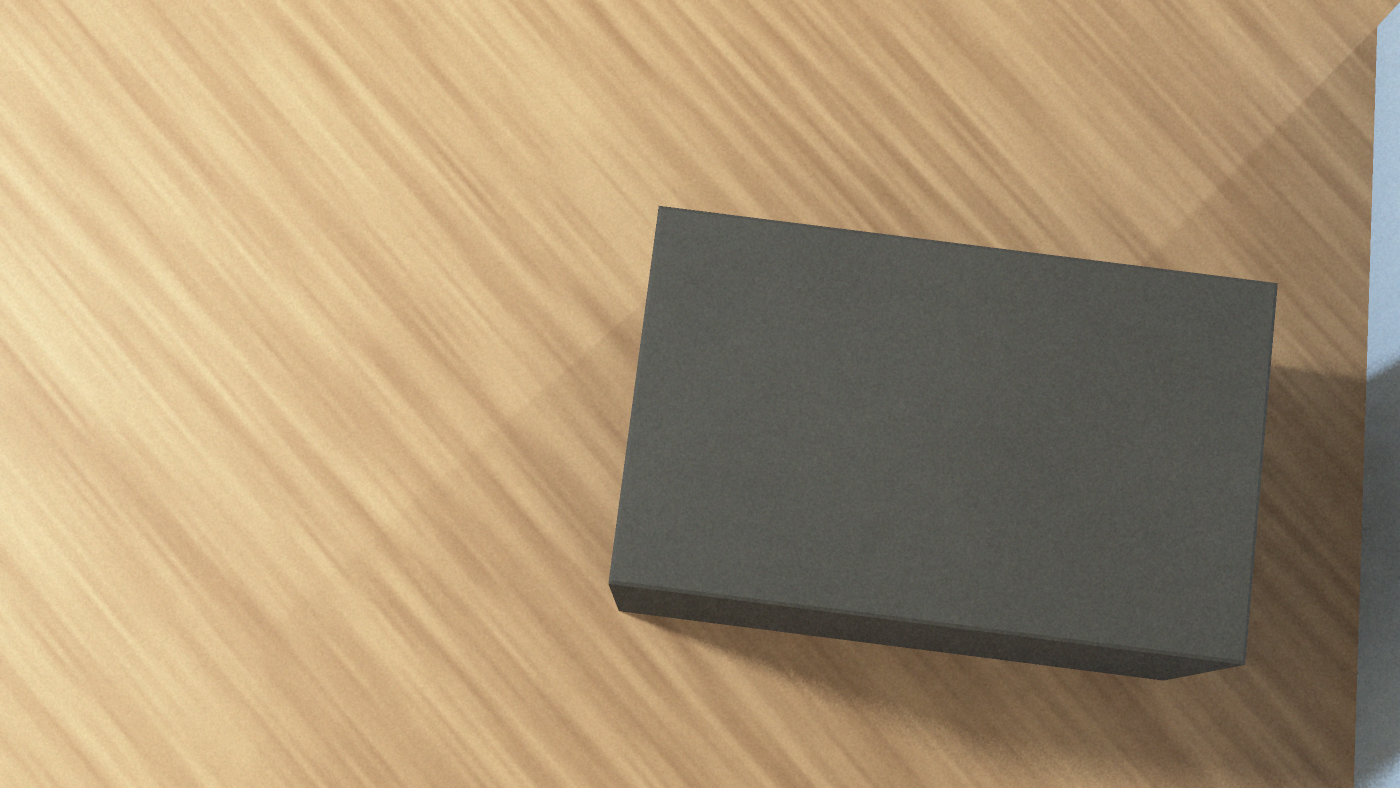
**How much distance separates the camera from the box at x=945, y=447 (centimeters)?**
48.4 cm from the camera.

**How far from the camera would you say the spot at pixel x=1136, y=679 is (centimeters)?**
The camera is 56.0 cm from the spot at pixel x=1136, y=679.

**How far from the camera would you say the spot at pixel x=1252, y=551 is (centimeters)?**
Roughly 48.1 cm from the viewpoint.

**Along the viewing direction, how far away is the spot at pixel x=1331, y=263 (centimeters)?**
I'd say 57.8 cm.

**what is distance of the spot at pixel x=459, y=363 to the camera
Report lengths in centimeters.**
About 57.2 cm.

**Let me know the depth of the spot at pixel x=1156, y=655. Report lengths in centimeters.**
Estimated at 48.3 cm.

